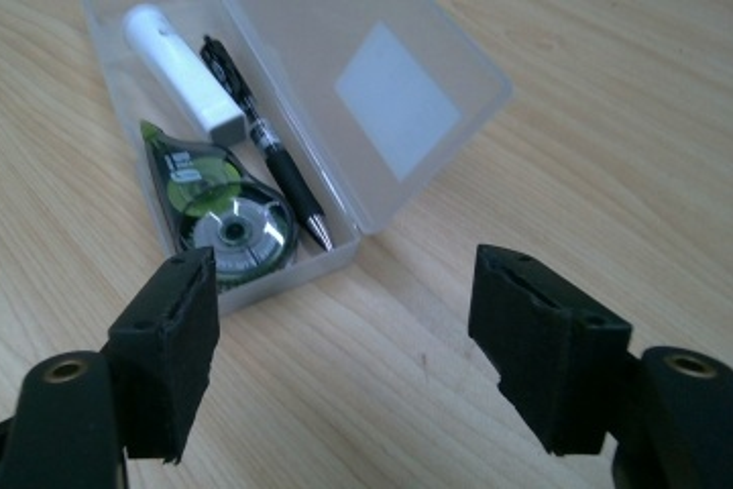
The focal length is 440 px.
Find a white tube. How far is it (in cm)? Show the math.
Location: (174, 68)
Opposite edges: (167, 90), (202, 61)
Span in pixels = √((202 - 167)² + (90 - 61)²) = 45 px
Actual span ≈ 2.1 cm
Distance = focal length · actual span / span in pixels = 440 · 2.1 / 45 = 20.5 cm
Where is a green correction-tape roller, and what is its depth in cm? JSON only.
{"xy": [224, 210], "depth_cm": 18.0}
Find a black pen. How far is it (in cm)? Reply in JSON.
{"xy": [269, 153], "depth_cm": 20.1}
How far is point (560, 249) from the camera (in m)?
0.191
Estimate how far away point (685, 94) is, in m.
0.238
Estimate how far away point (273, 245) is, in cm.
17.7
